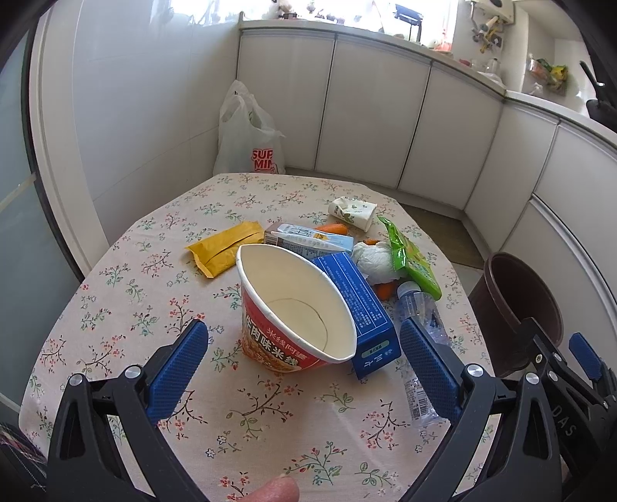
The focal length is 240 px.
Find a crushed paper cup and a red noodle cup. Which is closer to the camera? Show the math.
Crushed paper cup: at (354, 211), depth ≈ 41.0 cm
Red noodle cup: at (299, 324), depth ≈ 26.8 cm
Depths: 26.8 < 41.0
Closer: red noodle cup
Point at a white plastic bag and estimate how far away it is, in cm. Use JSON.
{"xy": [249, 138], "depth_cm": 79.3}
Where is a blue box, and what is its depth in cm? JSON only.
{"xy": [378, 349], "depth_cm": 21.9}
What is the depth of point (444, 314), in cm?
30.4
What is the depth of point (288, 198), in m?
0.487
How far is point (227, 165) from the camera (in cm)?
84.0
